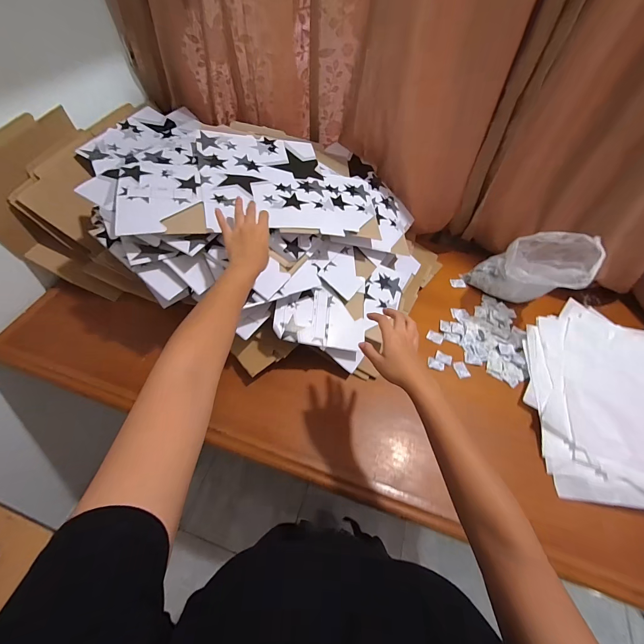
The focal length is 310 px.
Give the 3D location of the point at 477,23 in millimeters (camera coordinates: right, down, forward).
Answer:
(288, -552, 568)

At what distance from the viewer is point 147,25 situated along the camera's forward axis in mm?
754

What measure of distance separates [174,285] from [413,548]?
1.22 meters

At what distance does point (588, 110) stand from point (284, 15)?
26.41 inches

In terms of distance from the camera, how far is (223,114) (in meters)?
0.91

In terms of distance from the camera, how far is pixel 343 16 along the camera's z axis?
2.150 ft

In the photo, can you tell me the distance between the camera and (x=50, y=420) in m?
0.88

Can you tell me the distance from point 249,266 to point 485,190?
2.097 ft

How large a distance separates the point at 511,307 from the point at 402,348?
56.8cm

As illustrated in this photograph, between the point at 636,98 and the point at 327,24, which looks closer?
the point at 636,98

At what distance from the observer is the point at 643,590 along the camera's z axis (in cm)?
61.1

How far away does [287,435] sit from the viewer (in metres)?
0.63

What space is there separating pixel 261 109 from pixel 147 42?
0.31m

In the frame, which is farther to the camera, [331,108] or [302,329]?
[331,108]

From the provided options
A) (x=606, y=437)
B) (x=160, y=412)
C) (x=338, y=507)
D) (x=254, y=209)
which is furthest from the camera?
(x=338, y=507)

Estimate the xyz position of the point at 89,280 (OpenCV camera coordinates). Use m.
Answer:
(-0.596, -0.106, 0.785)

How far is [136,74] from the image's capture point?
0.86 m

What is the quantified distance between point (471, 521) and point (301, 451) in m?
0.33

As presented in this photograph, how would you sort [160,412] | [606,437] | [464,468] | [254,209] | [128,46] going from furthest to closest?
[128,46] > [606,437] > [254,209] > [464,468] > [160,412]

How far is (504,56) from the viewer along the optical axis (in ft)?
1.93

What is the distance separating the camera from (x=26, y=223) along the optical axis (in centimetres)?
70.9

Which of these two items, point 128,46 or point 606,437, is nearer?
point 606,437

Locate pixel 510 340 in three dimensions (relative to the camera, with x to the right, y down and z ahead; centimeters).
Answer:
(48.7, 4.8, 79.2)
